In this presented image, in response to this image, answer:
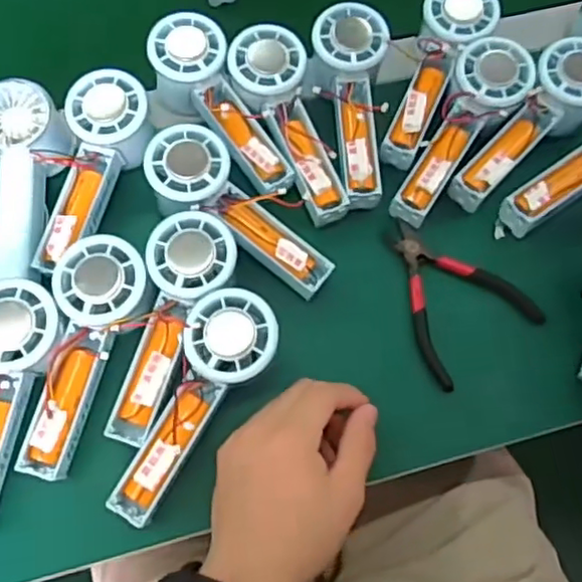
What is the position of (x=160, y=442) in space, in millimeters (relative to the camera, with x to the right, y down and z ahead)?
(-80, 92, 394)

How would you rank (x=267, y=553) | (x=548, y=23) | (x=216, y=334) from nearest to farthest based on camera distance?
(x=267, y=553) < (x=216, y=334) < (x=548, y=23)

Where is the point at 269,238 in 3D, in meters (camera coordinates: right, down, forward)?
(-0.015, -0.037, 0.443)

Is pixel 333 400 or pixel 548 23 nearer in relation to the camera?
pixel 333 400

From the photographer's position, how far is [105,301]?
15.66 inches

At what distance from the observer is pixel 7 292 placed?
1.296 feet

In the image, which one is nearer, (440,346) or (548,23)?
(440,346)

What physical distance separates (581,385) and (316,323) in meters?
0.186

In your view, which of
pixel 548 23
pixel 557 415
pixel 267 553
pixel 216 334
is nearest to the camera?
pixel 267 553

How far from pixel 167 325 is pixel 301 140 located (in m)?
0.169

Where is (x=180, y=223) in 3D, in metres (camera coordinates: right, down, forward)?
(-0.072, -0.045, 0.412)

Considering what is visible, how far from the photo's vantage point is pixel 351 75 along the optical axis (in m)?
0.477

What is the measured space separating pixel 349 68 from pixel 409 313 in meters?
0.187

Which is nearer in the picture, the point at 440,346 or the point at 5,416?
the point at 5,416

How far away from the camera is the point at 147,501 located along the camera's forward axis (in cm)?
39.0

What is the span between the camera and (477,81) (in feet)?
1.518

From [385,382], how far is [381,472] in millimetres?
60

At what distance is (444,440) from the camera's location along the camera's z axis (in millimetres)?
436

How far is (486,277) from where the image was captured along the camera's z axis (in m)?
0.470

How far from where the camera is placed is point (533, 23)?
57.5 cm

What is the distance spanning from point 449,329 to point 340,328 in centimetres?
7.7

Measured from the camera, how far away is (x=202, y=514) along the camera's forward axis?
1.354 feet

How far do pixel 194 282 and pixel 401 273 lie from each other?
6.08 inches
